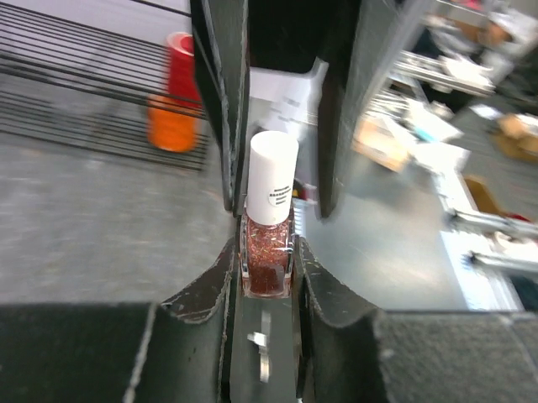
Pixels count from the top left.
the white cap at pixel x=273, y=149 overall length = 0.033 m
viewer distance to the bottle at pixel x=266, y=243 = 0.122 m
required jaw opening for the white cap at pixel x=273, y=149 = 0.014 m
